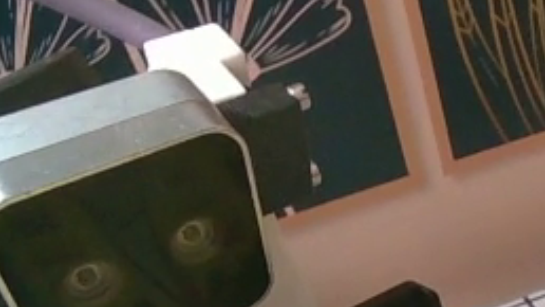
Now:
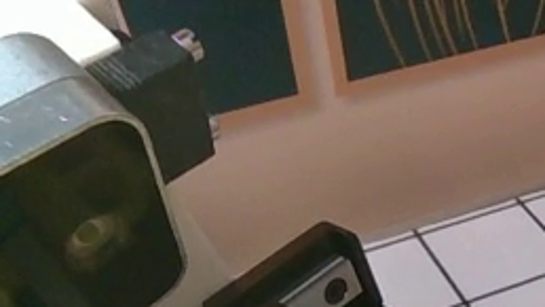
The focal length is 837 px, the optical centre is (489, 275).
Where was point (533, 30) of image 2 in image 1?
out of view
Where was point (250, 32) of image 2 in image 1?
[361, 122]
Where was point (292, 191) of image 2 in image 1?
[408, 267]
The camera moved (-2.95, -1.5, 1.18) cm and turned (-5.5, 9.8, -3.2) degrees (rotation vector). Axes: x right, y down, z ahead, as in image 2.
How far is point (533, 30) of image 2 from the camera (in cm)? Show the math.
In image 1: out of view, so can't triangulate
Depth ≈ 76.4 cm
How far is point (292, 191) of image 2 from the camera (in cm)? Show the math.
In image 1: (408, 267)
Lens distortion: small
With the camera's turn undone = (408, 267) rotated by (5.5, -9.8, 3.2) degrees = (262, 176)
Parallax in x = 262 − 292 = -30 px
Pixels from centre = 262 − 489 = -227 px
Depth = (focal length × move right − pixels from centre × move ahead) ÷ parallax = (837 × (-2.95) − (-227) × 1.18) ÷ (-30) = (-2469.15 − (-267.86)) ÷ (-30) = -2201.29 ÷ (-30) = 73.4 cm
